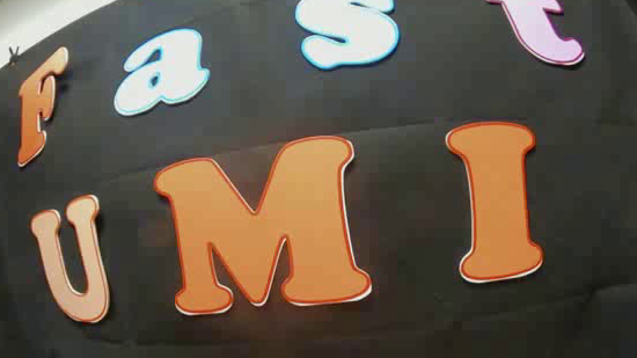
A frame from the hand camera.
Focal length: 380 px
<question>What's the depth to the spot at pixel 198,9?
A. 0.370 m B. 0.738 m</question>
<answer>B</answer>
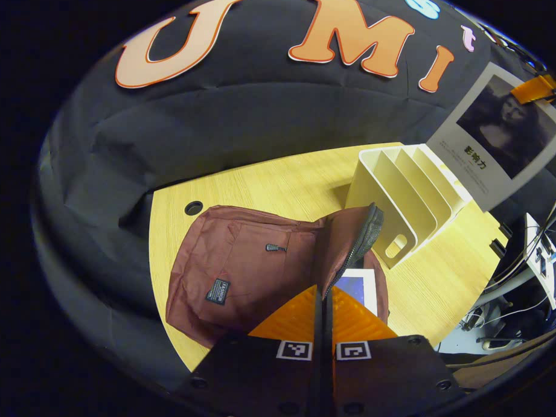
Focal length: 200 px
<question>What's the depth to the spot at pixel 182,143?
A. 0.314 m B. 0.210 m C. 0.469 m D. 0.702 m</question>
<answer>C</answer>
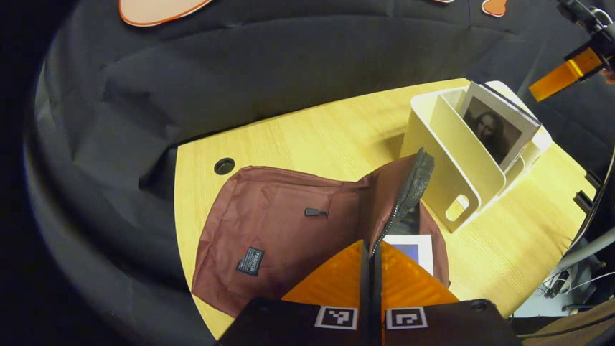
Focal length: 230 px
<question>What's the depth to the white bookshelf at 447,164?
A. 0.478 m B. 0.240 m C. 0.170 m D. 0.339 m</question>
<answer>D</answer>
